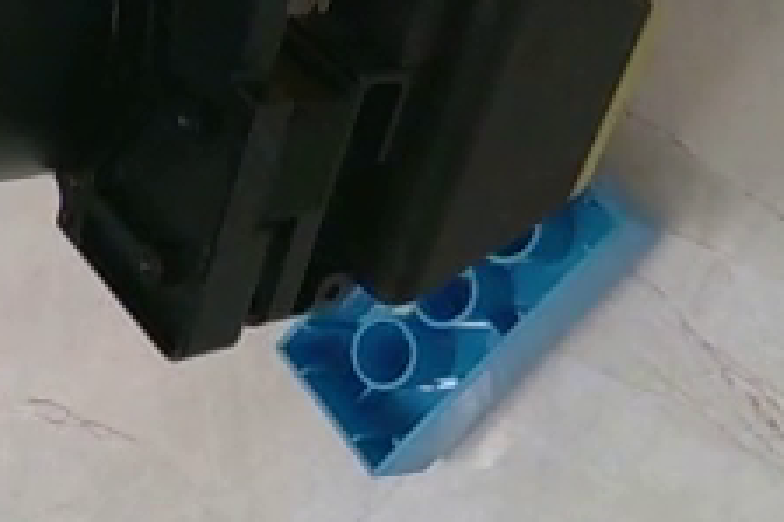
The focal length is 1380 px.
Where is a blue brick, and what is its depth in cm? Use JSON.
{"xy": [404, 376], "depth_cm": 24.4}
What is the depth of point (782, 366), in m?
0.228
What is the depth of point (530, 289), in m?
0.240
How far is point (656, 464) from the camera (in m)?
0.237
